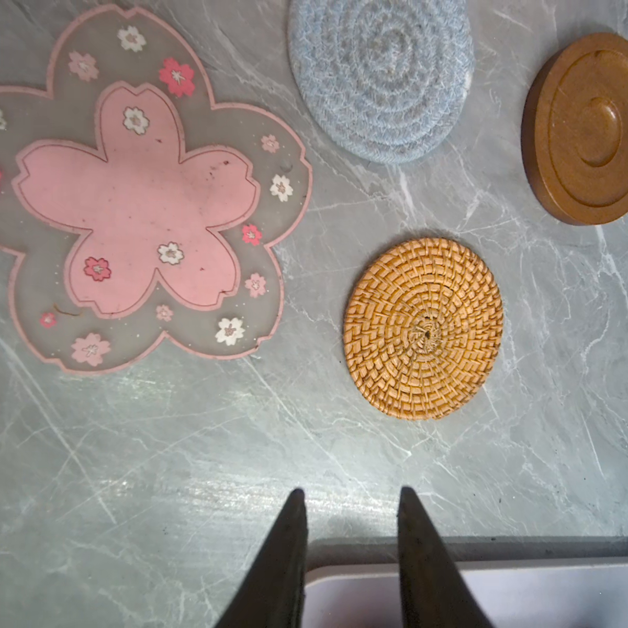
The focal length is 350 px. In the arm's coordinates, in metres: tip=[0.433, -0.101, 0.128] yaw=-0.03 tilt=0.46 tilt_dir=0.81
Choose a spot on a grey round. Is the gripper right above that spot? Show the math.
Grey round: pixel (381, 57)
Spot straight below the gripper: (293, 378)
Error right in the picture ≈ 0.049 m
Error up in the picture ≈ 0.160 m
Picture right, in the arm's axes = (cos(yaw), sin(yaw)) = (cos(-0.03), sin(-0.03)) = (1.000, -0.030)
Picture up, in the arm's axes = (-sin(yaw), cos(yaw)) = (0.030, 1.000)
Move = error right * picture right + error up * picture up = 0.049 * (1.000, -0.030) + 0.160 * (0.030, 1.000) = (0.054, 0.159) m
New position = tip + move = (0.433, -0.101) + (0.054, 0.159) = (0.487, 0.058) m
Distance to move = sqrt(0.054^2 + 0.159^2) = 0.168 m
Lined up (within 0.02 m)? 0.168 >= 0.02, so no
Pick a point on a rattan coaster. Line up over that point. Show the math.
Rattan coaster: pixel (423, 317)
Spot straight below the gripper: (293, 378)
Error right in the picture ≈ 0.079 m
Error up in the picture ≈ 0.029 m
Picture right, in the arm's axes = (cos(yaw), sin(yaw)) = (cos(-0.03), sin(-0.03)) = (1.000, -0.030)
Picture up, in the arm's axes = (-sin(yaw), cos(yaw)) = (0.030, 1.000)
Move = error right * picture right + error up * picture up = 0.079 * (1.000, -0.030) + 0.029 * (0.030, 1.000) = (0.080, 0.027) m
New position = tip + move = (0.433, -0.101) + (0.080, 0.027) = (0.513, -0.074) m
Distance to move = sqrt(0.080^2 + 0.027^2) = 0.084 m
Lined up before moving (within 0.02 m)? 0.084 >= 0.02, so no
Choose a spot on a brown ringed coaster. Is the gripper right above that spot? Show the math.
Brown ringed coaster: pixel (593, 105)
Spot straight below the gripper: (293, 378)
Error right in the picture ≈ 0.197 m
Error up in the picture ≈ 0.153 m
Picture right, in the arm's axes = (cos(yaw), sin(yaw)) = (cos(-0.03), sin(-0.03)) = (1.000, -0.030)
Picture up, in the arm's axes = (-sin(yaw), cos(yaw)) = (0.030, 1.000)
Move = error right * picture right + error up * picture up = 0.197 * (1.000, -0.030) + 0.153 * (0.030, 1.000) = (0.202, 0.147) m
New position = tip + move = (0.433, -0.101) + (0.202, 0.147) = (0.635, 0.046) m
Distance to move = sqrt(0.202^2 + 0.147^2) = 0.250 m
Lined up (within 0.02 m)? 0.250 >= 0.02, so no
